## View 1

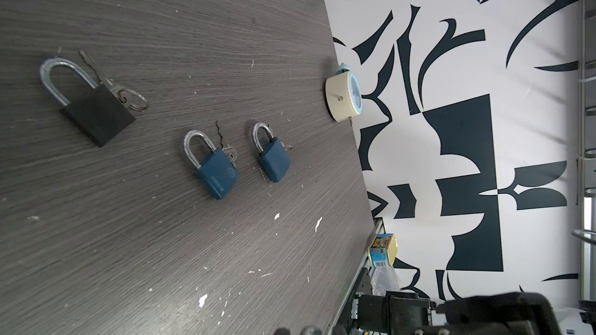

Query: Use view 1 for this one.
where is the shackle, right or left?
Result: left
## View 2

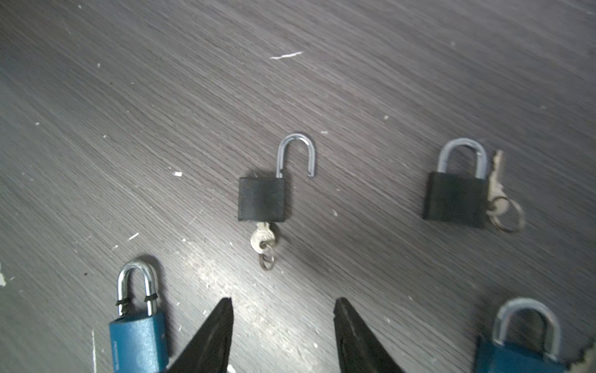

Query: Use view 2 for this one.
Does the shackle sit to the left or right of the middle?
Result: right
